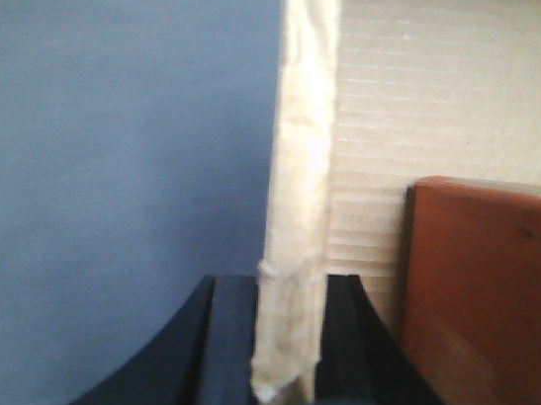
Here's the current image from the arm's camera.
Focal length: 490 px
Would you say the spot at (213, 364) or the spot at (76, 370) is farther from the camera?
spot at (76, 370)
Would you say the spot at (287, 350) or the spot at (126, 259) is farther from the camera?
spot at (126, 259)
Would you say the spot at (293, 112) or the spot at (417, 281) is farther from the camera?
spot at (417, 281)
Quick one: depth of the spot at (510, 29)? In centimetres, please. A rough figure will do. Leave out the unit.
25
